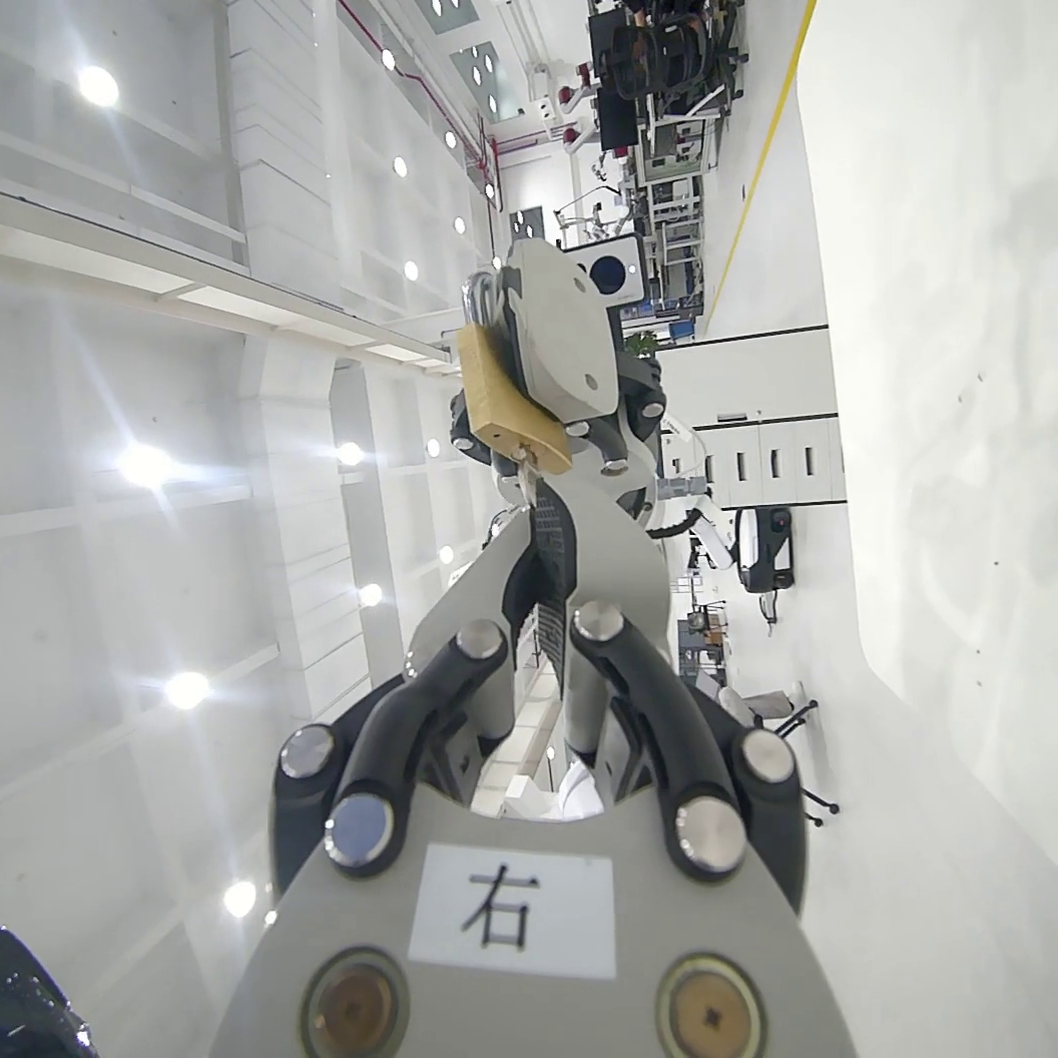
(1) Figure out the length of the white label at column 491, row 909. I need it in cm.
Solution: 2.1 cm
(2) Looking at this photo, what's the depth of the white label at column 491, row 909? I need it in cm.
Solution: 5.0 cm
